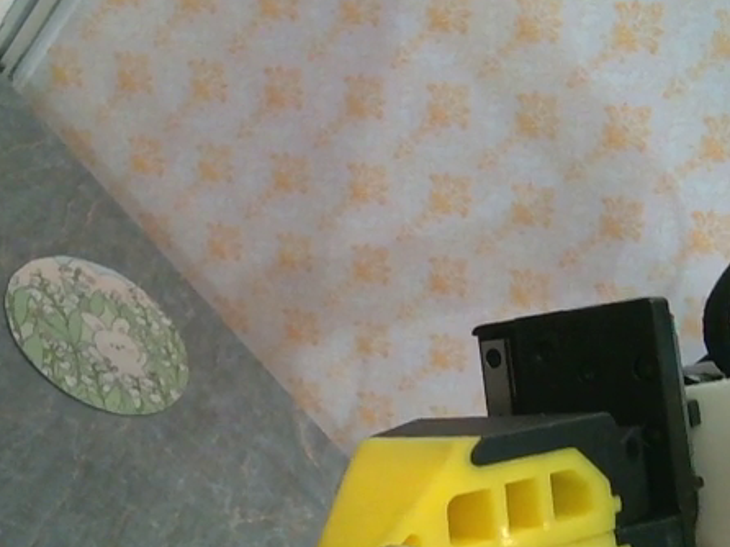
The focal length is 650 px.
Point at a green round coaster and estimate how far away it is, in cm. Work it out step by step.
Pixel: (87, 326)
Edges: (21, 269), (170, 402)
Apparent size = sqrt((170 - 21)^2 + (402 - 269)^2) = 200 px
Physical size ≈ 17.5 cm
Depth = focal length * physical size / apparent size = 650 * 17.5 / 200 = 56.9 cm
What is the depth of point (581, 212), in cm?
69.6
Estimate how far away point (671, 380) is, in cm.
15.2
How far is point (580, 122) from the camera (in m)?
0.666
